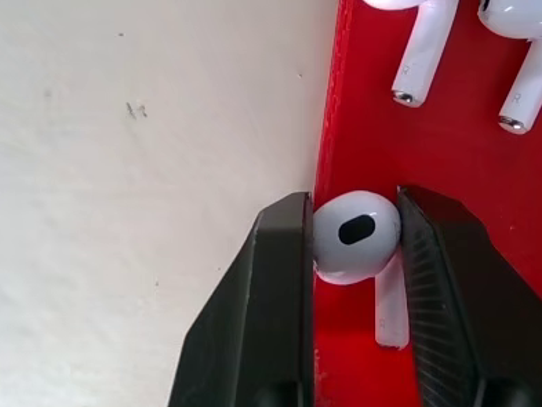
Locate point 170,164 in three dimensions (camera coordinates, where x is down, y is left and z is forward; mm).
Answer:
(-8, 21, 117)

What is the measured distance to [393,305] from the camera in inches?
4.04

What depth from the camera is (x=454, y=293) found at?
0.067 metres

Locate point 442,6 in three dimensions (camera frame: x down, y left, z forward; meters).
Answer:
(-0.037, -0.032, 0.097)

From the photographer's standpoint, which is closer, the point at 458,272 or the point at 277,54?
the point at 458,272

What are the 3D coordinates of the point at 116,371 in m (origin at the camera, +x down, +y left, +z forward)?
(0.037, 0.034, 0.127)

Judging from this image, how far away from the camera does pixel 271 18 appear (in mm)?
110

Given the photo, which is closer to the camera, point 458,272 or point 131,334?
point 458,272

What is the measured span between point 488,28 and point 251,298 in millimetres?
75

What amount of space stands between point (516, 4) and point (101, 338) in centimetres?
10.9

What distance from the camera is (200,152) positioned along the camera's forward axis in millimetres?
117

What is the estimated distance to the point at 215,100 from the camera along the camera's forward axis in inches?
4.50

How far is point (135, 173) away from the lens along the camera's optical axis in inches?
4.65

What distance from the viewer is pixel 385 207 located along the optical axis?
0.095 meters

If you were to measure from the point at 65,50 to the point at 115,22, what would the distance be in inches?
0.46

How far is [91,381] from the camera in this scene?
0.127m

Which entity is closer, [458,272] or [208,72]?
[458,272]

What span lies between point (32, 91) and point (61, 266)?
0.123 feet

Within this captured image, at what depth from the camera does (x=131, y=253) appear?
0.121 meters

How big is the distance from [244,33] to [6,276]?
73 mm
